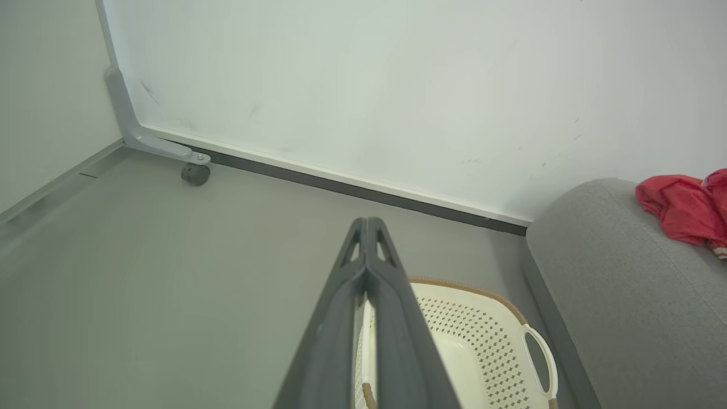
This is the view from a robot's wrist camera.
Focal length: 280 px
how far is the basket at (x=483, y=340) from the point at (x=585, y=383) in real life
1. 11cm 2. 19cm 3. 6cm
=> 2
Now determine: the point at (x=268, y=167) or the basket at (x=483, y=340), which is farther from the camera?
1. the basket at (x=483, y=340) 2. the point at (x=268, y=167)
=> 2
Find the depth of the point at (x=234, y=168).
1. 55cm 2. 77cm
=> 2
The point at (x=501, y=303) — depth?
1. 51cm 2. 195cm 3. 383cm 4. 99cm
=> 1
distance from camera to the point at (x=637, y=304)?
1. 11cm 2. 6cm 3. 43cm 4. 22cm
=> 3
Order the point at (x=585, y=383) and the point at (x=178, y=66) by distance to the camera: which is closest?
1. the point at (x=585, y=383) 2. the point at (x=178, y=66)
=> 1
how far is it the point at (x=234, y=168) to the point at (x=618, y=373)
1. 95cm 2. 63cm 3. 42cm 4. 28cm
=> 1
